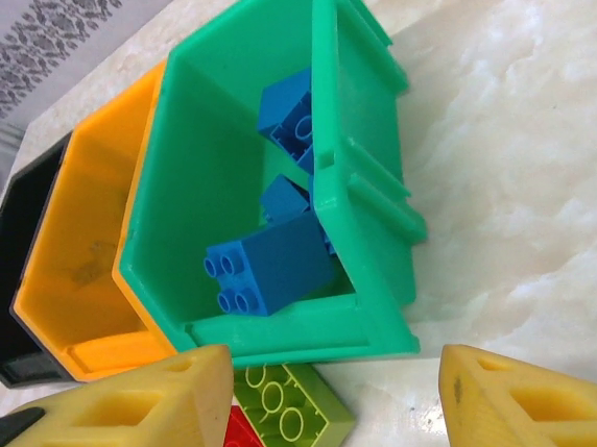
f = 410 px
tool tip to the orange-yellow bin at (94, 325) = 25 cm
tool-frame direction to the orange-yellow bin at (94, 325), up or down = Down
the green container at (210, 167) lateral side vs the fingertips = Left
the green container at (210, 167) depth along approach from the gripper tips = 16 cm
